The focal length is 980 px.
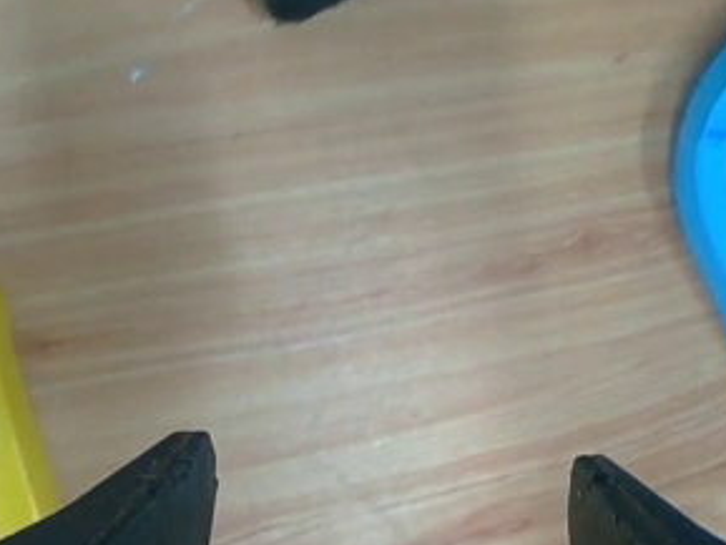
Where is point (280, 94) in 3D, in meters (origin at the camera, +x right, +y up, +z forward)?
(-0.020, 0.042, 0.240)

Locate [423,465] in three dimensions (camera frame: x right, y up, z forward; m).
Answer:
(0.016, -0.053, 0.266)

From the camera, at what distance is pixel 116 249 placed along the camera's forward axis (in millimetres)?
234

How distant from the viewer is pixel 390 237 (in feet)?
0.83

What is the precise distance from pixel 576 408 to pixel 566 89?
89 mm

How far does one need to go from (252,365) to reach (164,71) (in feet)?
0.24

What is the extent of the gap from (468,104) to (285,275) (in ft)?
0.21

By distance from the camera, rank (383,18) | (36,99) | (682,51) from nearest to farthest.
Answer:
(36,99) < (383,18) < (682,51)

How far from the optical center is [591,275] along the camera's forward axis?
273 millimetres

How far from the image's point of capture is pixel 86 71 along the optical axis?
22.7 centimetres

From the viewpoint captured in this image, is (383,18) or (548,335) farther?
(548,335)

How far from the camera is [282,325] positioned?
0.25 meters

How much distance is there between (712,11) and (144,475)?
0.707ft

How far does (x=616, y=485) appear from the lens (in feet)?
0.40

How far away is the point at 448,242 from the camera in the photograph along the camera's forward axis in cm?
25.9

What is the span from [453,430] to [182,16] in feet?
0.42

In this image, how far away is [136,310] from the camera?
0.778ft

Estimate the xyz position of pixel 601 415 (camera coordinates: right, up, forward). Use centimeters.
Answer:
(6.9, -4.1, 28.0)

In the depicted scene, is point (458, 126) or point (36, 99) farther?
point (458, 126)

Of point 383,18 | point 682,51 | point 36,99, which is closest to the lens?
point 36,99

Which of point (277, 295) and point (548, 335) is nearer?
point (277, 295)

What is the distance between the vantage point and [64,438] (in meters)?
0.24

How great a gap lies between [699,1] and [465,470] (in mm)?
144
